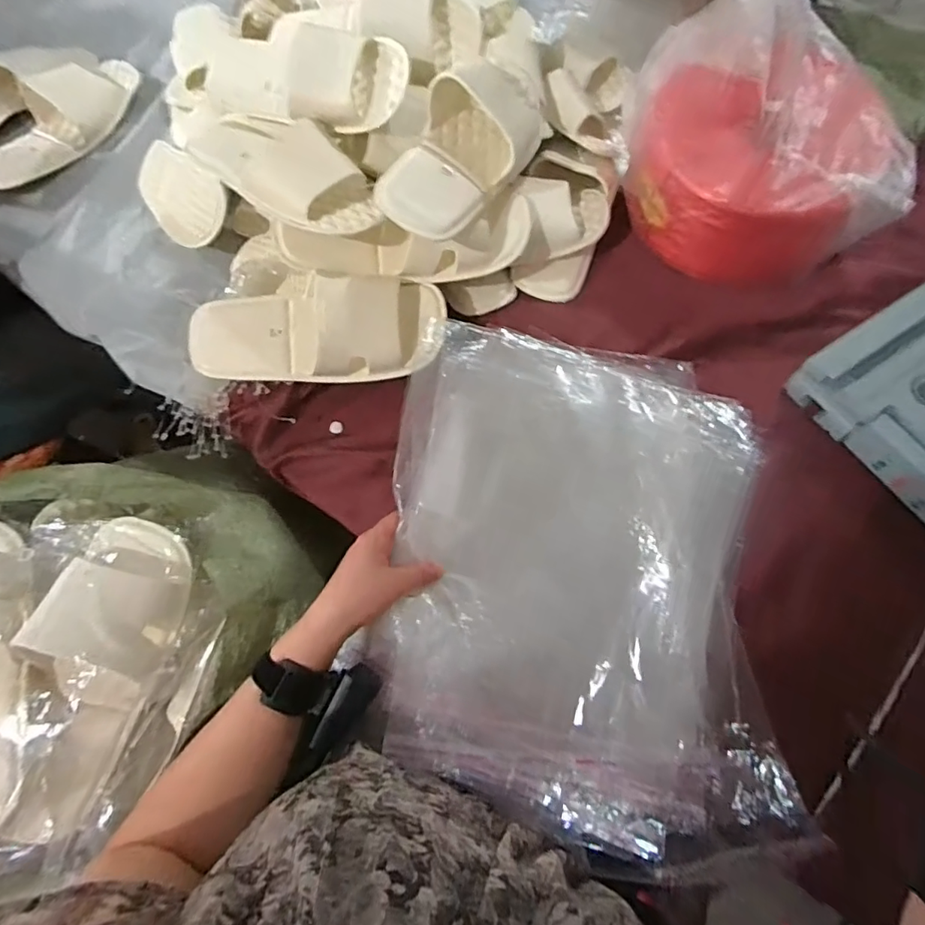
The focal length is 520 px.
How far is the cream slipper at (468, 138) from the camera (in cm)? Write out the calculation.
Edge pixels: (508, 73), (418, 235)
Actual span across the view ~ 19.7 cm
Span in the image = sqrt((508 - 418)**2 + (235 - 73)**2) = 185 px
Depth = focal length * actual span / span in the image = 520 * 19.7 / 185 = 55.4 cm
